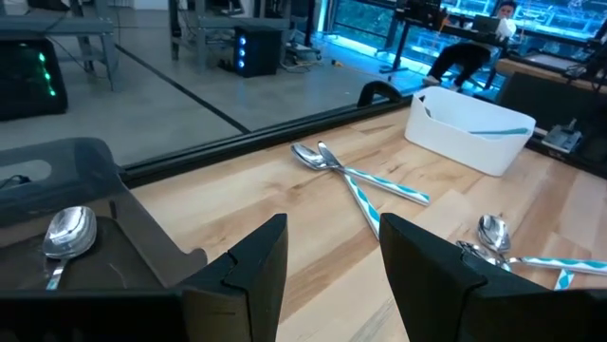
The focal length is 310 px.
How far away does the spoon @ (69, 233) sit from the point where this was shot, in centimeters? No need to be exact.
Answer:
The depth is 26 cm.
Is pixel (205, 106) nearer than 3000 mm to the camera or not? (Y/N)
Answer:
Y
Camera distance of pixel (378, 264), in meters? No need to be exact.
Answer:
Somewhere near 0.31 m.
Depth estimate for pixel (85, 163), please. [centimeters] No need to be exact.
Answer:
It's 27 cm away.
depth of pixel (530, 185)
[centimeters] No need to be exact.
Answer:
I'd say 50 cm.
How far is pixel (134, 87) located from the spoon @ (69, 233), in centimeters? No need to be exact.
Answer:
Approximately 279 cm.
